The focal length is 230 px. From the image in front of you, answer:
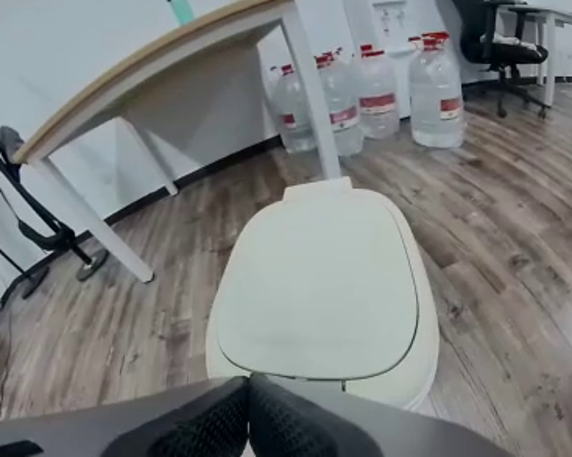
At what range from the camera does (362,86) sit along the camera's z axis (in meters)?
1.310

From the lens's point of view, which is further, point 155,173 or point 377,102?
point 155,173

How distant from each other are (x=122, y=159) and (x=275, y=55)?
1361mm

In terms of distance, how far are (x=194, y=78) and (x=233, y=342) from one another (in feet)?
5.775

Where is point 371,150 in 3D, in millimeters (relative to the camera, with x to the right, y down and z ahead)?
(514, -466, 1396)

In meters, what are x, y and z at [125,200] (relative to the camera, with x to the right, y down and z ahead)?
(-1.375, -0.279, 1.773)

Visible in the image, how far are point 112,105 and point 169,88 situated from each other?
86.9 cm

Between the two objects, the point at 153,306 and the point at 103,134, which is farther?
the point at 103,134

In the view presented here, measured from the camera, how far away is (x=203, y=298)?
0.865m

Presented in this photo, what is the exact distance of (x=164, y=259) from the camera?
3.780 ft

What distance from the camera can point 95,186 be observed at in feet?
5.331

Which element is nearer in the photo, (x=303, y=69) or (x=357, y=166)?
(x=303, y=69)

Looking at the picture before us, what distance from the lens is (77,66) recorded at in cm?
111.0

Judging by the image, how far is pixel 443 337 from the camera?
0.544m

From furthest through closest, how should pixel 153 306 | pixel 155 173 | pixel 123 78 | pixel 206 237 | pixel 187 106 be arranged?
1. pixel 155 173
2. pixel 187 106
3. pixel 206 237
4. pixel 153 306
5. pixel 123 78

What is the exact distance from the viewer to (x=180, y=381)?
0.616 meters

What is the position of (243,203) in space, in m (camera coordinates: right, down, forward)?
(-0.235, -0.144, 1.328)

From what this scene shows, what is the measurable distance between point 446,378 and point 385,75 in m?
1.471

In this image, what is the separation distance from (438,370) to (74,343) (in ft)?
5.056

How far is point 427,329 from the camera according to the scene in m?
0.184

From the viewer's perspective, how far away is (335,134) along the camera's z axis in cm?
132.4

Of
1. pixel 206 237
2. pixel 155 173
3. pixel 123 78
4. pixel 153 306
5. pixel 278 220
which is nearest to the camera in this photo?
pixel 278 220

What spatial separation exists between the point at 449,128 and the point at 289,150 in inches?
39.94
